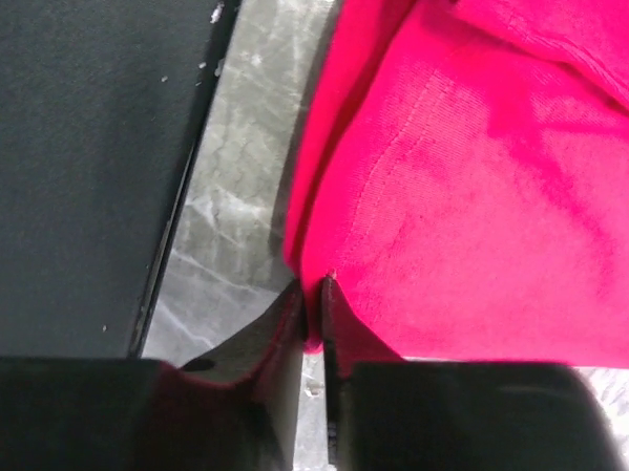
<question>how far between the spot at x=469, y=176 and the spot at x=247, y=444
1) 0.02 m 2) 0.25 m 3) 0.05 m 4) 0.12 m</question>
<answer>4</answer>
<question>What distance is the spot at x=78, y=247 from the camera at?
1) 0.12 m 2) 0.03 m 3) 0.25 m 4) 0.06 m</question>
<answer>1</answer>
<question>What's the z-distance of the spot at x=63, y=103 from the camera?
1) 0.07 m 2) 0.04 m 3) 0.03 m 4) 0.11 m</question>
<answer>4</answer>
<question>How far away does the spot at x=554, y=459 sit from the point where this was shot?
1) 0.01 m 2) 0.03 m</question>
<answer>2</answer>
<question>Estimate the camera's range to the spot at x=247, y=444.
1) 0.11 m 2) 0.35 m 3) 0.20 m 4) 0.06 m</question>
<answer>4</answer>
<question>Depth check: which is nearer the camera, the spot at x=117, y=357 or the spot at x=381, y=26?
1) the spot at x=381, y=26 2) the spot at x=117, y=357</question>
<answer>1</answer>
<question>How far from the camera would you say the spot at x=469, y=176 is?
1) 0.07 m 2) 0.14 m</question>
<answer>2</answer>
<question>how far is the spot at x=78, y=247 from the spot at x=554, y=459 in real life
1) 0.07 m 2) 0.13 m</question>
<answer>2</answer>
